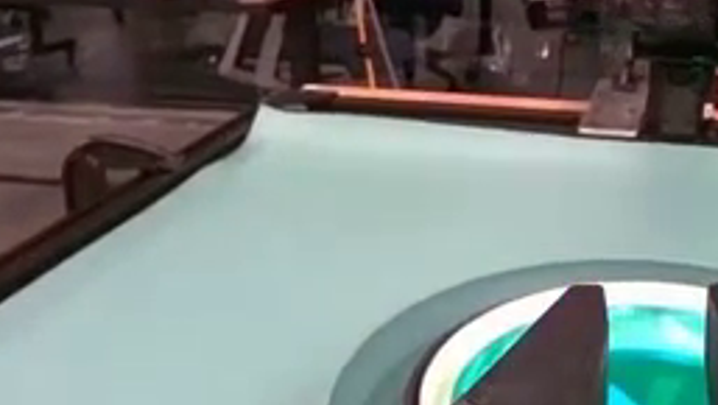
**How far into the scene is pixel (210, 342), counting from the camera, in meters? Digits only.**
0.486

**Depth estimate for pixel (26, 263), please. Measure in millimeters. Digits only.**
566

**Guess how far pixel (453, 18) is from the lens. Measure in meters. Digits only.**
3.420

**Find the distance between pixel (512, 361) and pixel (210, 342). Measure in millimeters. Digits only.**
417

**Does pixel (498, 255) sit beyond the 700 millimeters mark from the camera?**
No

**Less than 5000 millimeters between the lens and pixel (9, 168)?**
Yes

